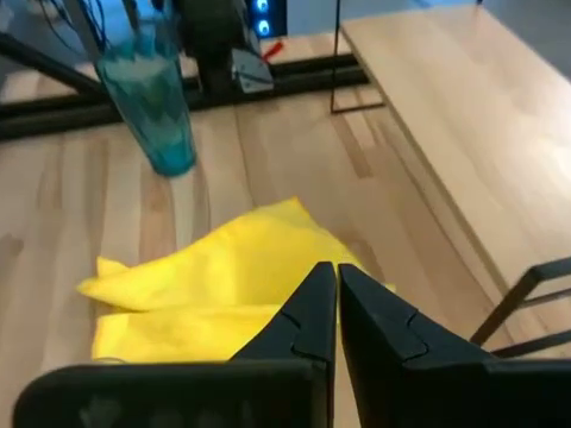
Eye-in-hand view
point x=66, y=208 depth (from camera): 50.6 centimeters.
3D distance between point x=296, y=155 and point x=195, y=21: 21.8 centimeters.
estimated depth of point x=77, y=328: 40.5 centimeters.
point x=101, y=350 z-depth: 36.9 centimeters.
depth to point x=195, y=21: 51.2 centimeters.
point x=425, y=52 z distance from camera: 43.2 centimeters.
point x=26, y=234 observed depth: 48.1 centimeters.
